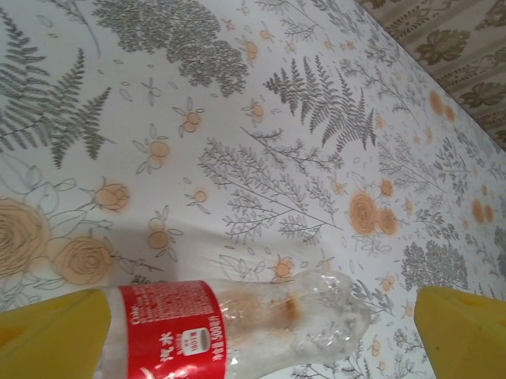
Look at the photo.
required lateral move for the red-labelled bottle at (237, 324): left
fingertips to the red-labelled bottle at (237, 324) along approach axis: 3.4 inches
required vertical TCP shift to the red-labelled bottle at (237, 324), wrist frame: 4.3 inches down
